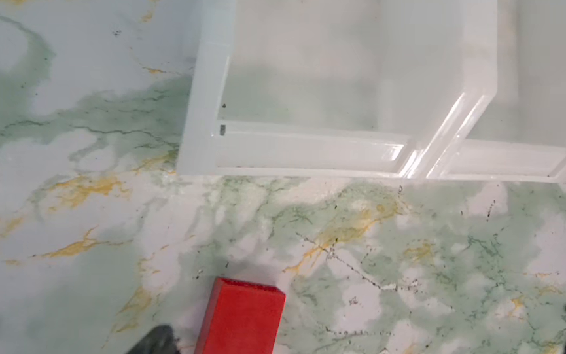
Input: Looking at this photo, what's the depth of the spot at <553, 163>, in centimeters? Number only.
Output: 25.4
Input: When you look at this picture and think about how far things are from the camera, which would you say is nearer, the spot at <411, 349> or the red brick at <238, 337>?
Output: red brick at <238, 337>
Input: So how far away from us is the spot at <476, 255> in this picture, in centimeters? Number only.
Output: 28.2
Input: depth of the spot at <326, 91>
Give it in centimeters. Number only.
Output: 24.3
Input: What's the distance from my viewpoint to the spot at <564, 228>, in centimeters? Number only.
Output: 30.9
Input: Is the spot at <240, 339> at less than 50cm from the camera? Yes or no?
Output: yes
